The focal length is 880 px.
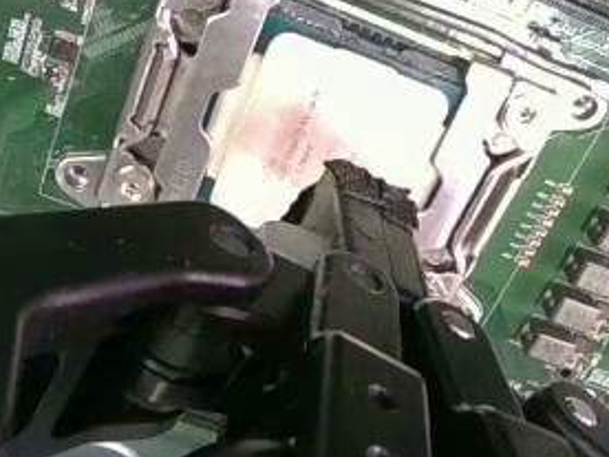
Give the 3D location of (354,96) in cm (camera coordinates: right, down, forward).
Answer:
(1.0, -2.6, 17.6)

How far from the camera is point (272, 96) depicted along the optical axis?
17.7 cm

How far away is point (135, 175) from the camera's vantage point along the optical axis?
18.6cm

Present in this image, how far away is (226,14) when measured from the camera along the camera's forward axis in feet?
0.556

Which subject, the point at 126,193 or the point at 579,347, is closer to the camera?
the point at 126,193

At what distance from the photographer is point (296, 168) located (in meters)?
0.183

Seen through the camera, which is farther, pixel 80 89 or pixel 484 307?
pixel 484 307

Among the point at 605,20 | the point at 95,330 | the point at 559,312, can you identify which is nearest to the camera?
the point at 95,330

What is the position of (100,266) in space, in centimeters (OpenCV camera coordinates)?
(-2.2, 0.4, 9.2)

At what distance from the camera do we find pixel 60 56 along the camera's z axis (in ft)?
0.590

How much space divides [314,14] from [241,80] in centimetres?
1.9

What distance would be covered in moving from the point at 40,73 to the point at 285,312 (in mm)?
98

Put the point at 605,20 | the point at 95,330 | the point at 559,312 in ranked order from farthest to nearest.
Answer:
the point at 559,312
the point at 605,20
the point at 95,330

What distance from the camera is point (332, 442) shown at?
8.0 centimetres

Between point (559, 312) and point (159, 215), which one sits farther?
point (559, 312)

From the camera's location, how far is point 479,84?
0.580 feet

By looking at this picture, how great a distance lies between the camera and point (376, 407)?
0.291 feet

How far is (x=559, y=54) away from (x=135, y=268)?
0.380ft

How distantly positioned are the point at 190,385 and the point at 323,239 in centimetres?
3.7

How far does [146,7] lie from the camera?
17.6 cm

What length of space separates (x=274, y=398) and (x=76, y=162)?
0.107m

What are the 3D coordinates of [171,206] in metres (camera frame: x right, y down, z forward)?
(-0.017, -0.003, 0.110)

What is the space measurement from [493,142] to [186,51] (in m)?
0.066
